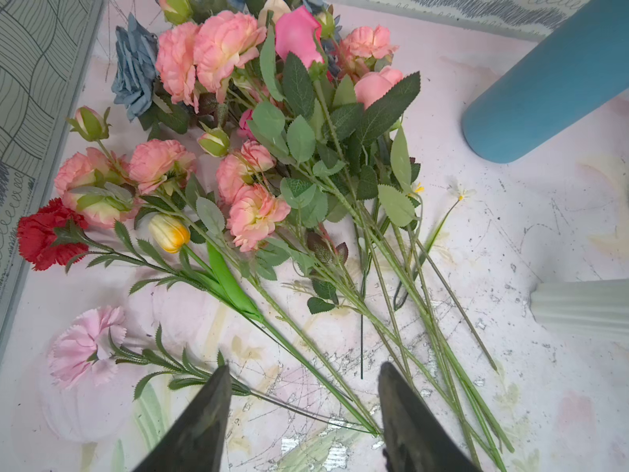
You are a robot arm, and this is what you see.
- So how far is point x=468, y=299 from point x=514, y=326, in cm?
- About 6.6 cm.
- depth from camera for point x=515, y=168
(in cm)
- Approximately 39.6 cm.
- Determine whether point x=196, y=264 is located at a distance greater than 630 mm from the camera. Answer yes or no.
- No.
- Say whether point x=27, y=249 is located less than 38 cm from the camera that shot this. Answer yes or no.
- Yes.
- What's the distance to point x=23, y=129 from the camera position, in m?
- Around 0.309 m.
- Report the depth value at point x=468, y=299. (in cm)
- Depth: 34.6 cm.
